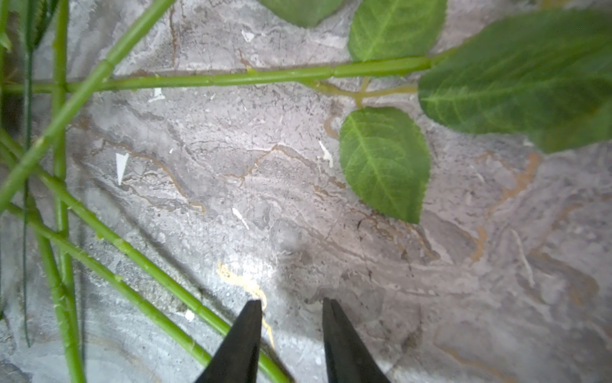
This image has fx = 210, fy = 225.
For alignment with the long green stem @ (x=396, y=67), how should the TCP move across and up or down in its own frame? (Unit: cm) right 4.1 centimeters, then up 9.0 centimeters
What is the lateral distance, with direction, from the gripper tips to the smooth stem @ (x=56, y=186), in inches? left 5.4 inches
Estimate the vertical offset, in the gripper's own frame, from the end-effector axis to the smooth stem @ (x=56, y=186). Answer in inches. up 1.3 inches
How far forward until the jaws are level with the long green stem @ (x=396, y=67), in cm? 3.7 centimeters
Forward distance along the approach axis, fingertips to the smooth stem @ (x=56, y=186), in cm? 4.7 centimeters
